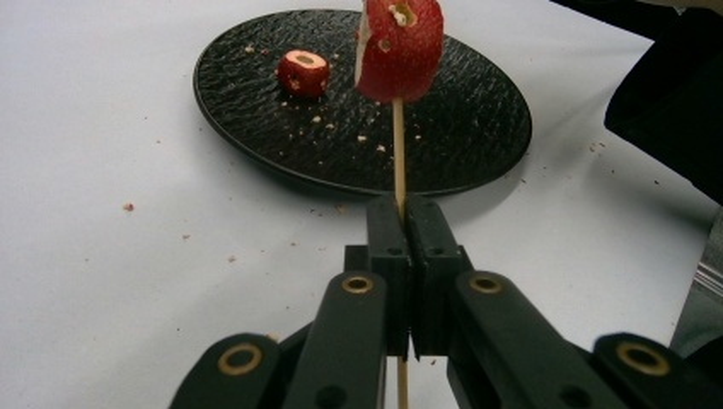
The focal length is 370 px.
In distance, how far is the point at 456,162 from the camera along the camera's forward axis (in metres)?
0.201

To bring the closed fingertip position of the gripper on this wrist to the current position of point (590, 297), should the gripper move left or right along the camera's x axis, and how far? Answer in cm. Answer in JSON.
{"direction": "right", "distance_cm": 9.7}

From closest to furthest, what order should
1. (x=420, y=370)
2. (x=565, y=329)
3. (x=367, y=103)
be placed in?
(x=420, y=370) < (x=565, y=329) < (x=367, y=103)

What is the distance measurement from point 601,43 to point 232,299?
0.470 meters

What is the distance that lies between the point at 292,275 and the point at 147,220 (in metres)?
0.071

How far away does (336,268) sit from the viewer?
16.2 cm

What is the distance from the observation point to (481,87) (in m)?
0.261

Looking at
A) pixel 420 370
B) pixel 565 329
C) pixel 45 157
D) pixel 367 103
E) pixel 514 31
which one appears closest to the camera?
pixel 420 370

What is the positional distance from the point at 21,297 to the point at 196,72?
0.135 meters

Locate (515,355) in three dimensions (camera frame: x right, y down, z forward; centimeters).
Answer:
(2.0, 2.0, 4.8)

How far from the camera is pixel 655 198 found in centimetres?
23.1

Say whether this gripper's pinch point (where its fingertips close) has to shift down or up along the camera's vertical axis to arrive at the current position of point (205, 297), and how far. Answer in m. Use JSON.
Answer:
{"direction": "down", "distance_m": 0.030}

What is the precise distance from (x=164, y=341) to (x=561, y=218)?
201 mm

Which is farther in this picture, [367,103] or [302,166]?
[367,103]

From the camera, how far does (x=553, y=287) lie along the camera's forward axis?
0.566ft

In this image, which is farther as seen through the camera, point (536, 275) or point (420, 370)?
point (536, 275)

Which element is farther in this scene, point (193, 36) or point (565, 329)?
point (193, 36)

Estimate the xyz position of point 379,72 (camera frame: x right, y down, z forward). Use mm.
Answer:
(5, -31, 86)

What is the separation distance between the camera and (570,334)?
15.7cm

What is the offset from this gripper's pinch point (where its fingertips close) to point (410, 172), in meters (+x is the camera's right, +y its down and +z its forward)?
(0.015, -0.022, 0.076)

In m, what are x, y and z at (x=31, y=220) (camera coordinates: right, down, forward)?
(-0.140, 0.007, 0.156)

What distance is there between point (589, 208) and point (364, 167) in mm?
137

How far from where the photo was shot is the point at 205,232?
165 mm

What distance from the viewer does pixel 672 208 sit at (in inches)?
8.91

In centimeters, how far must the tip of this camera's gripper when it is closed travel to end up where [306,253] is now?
6.5

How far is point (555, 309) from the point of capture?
164 millimetres

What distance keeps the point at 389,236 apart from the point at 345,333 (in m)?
0.029
